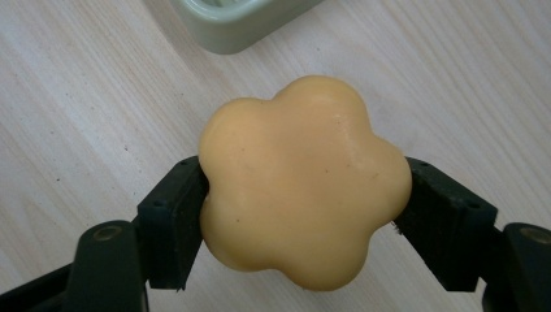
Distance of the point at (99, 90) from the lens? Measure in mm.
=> ~151 mm
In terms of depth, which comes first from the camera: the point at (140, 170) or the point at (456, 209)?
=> The point at (456, 209)
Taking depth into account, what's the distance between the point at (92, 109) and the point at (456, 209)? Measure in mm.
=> ~169 mm
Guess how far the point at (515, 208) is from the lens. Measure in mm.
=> ~173 mm
